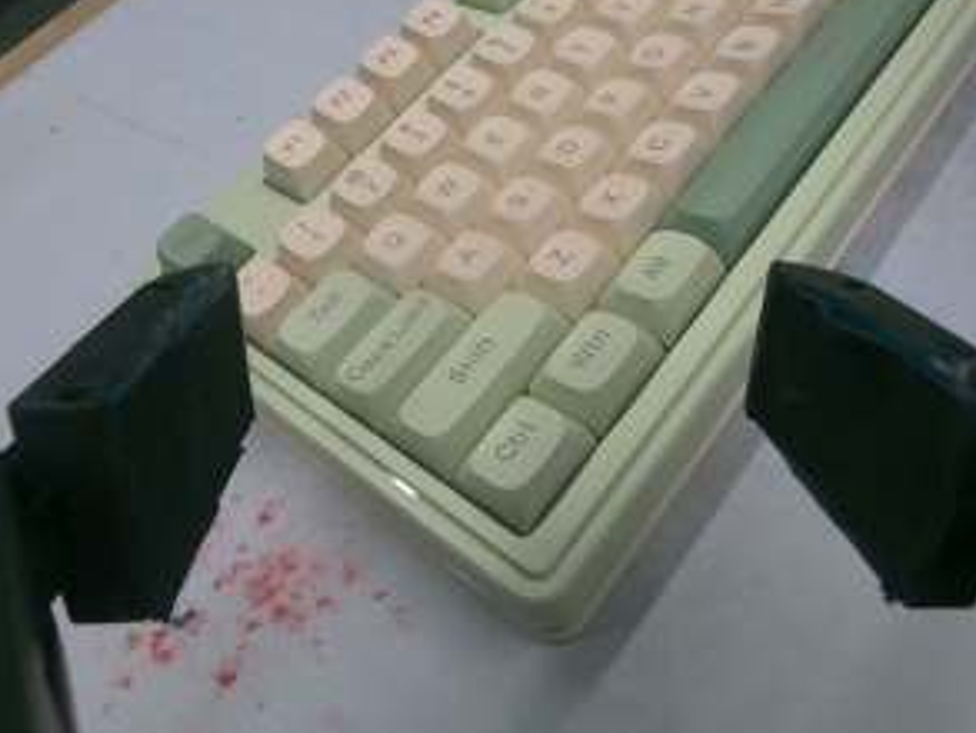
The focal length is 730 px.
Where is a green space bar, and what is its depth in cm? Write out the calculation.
Pixel: (731, 198)
Opposite edges: (782, 70), (843, 116)
Size in pixels = √((843 - 782)² + (116 - 70)²) = 76 px
Real size ≈ 1.7 cm
Depth = focal length × real size / size in pixels = 730 × 1.7 / 76 = 16.3 cm
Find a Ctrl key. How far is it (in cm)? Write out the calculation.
Pixel: (534, 448)
Opposite edges: (487, 512), (558, 415)
Size in pixels = √((558 - 487)² + (512 - 415)²) = 120 px
Real size ≈ 2.2 cm
Depth = focal length × real size / size in pixels = 730 × 2.2 / 120 = 13.4 cm
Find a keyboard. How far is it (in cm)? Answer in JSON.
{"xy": [621, 128], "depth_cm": 17.2}
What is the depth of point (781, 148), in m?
0.155
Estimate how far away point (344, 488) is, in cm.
16.7
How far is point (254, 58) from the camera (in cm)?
30.5
